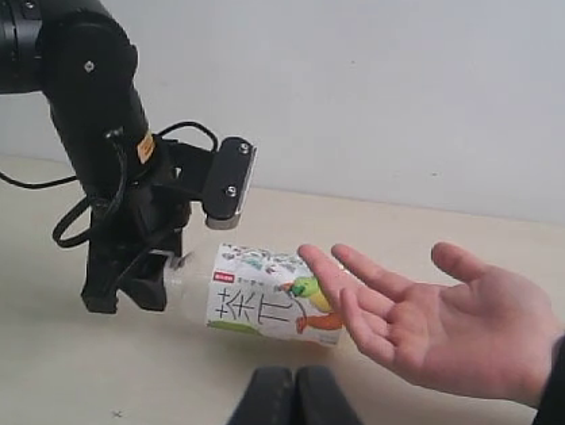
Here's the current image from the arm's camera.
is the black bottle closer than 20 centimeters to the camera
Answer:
I don't see the black bottle anywhere in the frame.
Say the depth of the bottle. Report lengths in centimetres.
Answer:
The camera is 49.7 centimeters from the bottle.
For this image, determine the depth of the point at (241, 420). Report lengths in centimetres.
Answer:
It's 9.4 centimeters away.
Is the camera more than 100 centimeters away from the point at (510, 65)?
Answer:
no
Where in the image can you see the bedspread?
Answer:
The camera can't see the bedspread from here.
